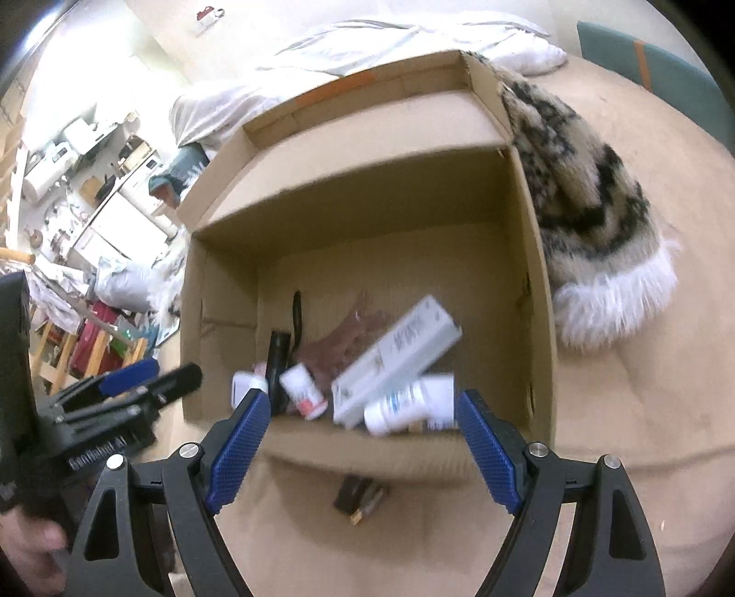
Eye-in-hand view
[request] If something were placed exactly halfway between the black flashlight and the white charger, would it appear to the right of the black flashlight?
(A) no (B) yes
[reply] B
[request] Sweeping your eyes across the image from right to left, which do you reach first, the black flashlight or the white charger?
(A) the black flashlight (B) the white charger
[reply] B
